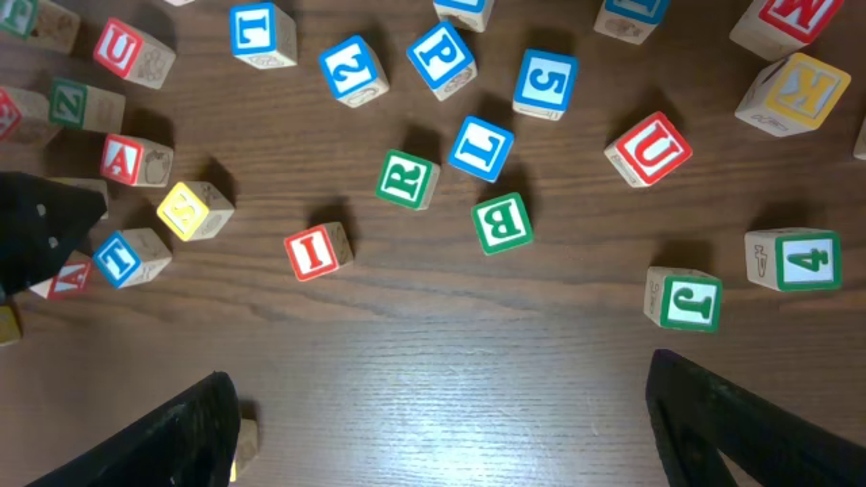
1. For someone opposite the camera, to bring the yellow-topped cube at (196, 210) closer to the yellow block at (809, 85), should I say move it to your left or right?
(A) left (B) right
A
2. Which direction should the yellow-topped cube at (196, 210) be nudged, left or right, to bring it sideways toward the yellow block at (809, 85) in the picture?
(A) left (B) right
B
